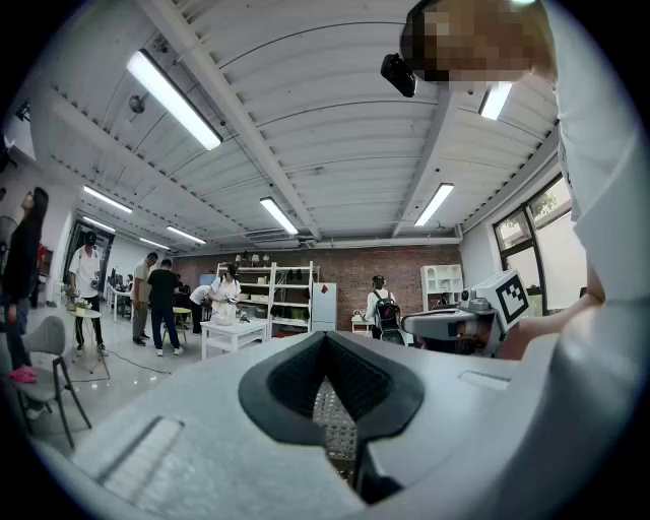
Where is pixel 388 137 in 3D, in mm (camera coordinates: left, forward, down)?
(-754, 1411, -1368)

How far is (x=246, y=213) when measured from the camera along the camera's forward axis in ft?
10.344

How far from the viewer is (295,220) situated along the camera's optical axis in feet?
11.316

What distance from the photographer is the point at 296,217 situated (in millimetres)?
3343

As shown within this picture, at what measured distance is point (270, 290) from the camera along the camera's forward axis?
3.510 metres

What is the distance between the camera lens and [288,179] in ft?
7.144

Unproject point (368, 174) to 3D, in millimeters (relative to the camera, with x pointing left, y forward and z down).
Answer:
(-662, 2025, -1204)

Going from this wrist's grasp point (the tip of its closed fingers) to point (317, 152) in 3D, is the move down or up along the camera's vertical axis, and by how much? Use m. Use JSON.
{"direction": "up", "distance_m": 1.359}

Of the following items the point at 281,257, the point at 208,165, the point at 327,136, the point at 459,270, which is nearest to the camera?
the point at 327,136

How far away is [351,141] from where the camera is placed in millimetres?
1525

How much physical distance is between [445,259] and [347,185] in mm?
3294

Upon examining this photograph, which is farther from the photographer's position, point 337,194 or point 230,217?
point 230,217

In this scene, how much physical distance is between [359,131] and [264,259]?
3.519 metres

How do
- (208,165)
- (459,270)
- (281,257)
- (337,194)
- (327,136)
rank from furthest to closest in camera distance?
(281,257)
(459,270)
(337,194)
(208,165)
(327,136)

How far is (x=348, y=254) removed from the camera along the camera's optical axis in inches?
158.43

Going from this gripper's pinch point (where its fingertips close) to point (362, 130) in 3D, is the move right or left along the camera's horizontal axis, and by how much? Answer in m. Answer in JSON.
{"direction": "right", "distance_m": 0.422}

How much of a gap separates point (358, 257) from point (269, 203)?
2627mm

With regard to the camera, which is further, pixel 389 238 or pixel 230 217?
pixel 389 238

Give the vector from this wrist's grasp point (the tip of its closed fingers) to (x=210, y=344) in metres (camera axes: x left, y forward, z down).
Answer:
(1.391, 1.360, 1.042)

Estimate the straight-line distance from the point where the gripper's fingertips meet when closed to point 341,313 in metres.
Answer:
3.850

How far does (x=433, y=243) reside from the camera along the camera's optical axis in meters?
3.398

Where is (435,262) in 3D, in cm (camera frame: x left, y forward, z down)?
(-293.5, 345.7, 16.6)

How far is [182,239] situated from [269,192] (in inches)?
163.59

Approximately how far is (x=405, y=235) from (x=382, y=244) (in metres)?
0.847

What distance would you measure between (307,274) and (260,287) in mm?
1468

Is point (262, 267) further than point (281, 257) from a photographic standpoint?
No

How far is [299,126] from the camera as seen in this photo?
52.99 inches
